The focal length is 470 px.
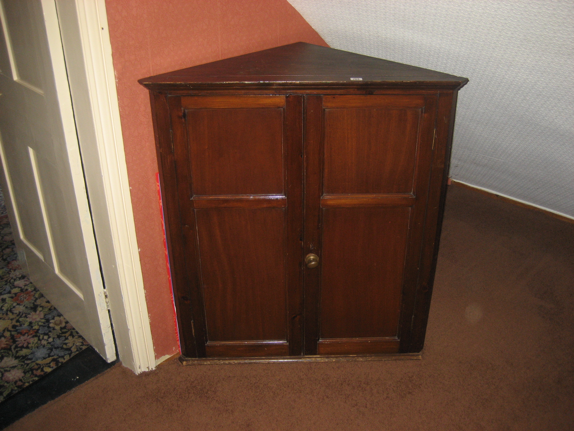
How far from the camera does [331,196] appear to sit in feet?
5.55

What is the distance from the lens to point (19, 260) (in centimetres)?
262

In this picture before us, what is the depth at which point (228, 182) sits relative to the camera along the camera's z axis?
5.42ft

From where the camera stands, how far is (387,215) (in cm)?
174

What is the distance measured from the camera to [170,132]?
157 cm

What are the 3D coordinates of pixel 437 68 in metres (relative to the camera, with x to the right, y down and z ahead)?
(0.58, -0.56, 1.81)

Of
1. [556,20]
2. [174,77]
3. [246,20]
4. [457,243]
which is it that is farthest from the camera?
[457,243]

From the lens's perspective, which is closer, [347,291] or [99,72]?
[99,72]

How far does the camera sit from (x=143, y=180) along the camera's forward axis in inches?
67.3

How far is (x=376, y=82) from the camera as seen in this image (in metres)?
1.49

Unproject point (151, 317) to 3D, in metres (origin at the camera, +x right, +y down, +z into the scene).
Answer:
(-0.56, 0.42, 1.95)

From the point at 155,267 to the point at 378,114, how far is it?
1041 millimetres

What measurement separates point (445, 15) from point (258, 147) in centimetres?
72

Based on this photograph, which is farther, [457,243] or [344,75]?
[457,243]

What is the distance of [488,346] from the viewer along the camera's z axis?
2158mm

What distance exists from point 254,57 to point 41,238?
1.31m

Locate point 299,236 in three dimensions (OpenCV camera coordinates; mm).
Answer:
(45, 80, 1766)

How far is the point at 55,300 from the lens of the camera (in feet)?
7.69

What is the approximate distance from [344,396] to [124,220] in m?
1.10

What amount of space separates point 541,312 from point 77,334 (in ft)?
7.51

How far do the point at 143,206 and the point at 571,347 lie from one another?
1982 mm

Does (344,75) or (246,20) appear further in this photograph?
(246,20)

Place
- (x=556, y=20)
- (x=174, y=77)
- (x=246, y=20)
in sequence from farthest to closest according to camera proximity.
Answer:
(x=246, y=20) → (x=174, y=77) → (x=556, y=20)
